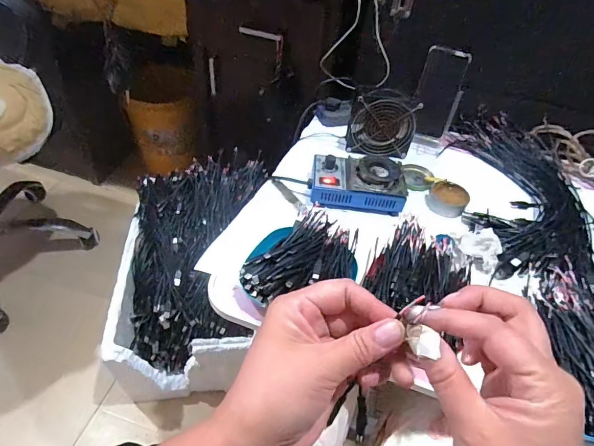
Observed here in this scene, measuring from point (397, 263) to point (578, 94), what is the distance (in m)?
0.554

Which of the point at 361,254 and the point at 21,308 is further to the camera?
the point at 21,308

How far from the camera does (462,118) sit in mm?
818

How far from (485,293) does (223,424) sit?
6.77 inches

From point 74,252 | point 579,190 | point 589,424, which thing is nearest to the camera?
point 589,424

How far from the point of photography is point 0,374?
3.277 ft

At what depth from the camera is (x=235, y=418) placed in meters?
0.216

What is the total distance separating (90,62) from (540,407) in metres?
1.330

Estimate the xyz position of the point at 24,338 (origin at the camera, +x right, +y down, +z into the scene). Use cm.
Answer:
(-72.6, 30.9, 104.9)

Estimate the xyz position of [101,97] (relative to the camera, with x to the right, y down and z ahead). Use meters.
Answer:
(-0.624, -0.399, 1.255)

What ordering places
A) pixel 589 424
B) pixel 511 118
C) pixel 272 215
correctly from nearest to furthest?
pixel 589 424, pixel 272 215, pixel 511 118

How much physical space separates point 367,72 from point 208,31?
371 millimetres

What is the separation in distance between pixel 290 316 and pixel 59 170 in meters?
1.338

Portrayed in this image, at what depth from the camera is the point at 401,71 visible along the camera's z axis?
2.552 feet

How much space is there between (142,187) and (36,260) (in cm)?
42.1

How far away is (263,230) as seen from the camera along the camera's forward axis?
1.907 ft

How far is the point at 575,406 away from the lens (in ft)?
0.637

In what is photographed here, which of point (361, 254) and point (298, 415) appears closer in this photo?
point (298, 415)

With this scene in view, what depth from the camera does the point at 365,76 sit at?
816 mm

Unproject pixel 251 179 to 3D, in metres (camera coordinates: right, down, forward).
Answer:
(-0.114, -0.109, 0.982)

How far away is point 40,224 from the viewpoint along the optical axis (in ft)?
3.449

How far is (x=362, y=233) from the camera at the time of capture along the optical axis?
55.8 centimetres

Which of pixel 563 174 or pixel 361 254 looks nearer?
pixel 361 254
